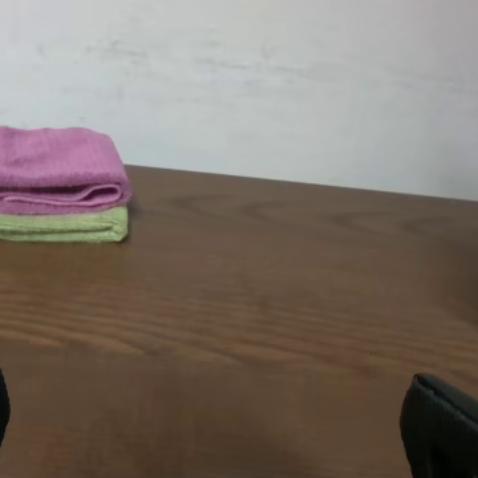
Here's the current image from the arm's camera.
How far to the side of the end effector does the lime-green cloth seen at 97,226 lie?
(A) right by 107 millimeters
(B) left by 107 millimeters
(B)
How far must the end effector move forward until its tips are level with the lime-green cloth seen at 97,226?
(A) 329 millimeters
(B) 555 millimeters
(A)
In this wrist-cam shot, is the purple cloth seen at 47,170 on the left or the right side of the fingers?
(A) left
(B) right
(A)
Along the approach direction, how far is the purple cloth seen at 47,170 past the fingertips?
(A) 515 millimeters
(B) 346 millimeters
(B)
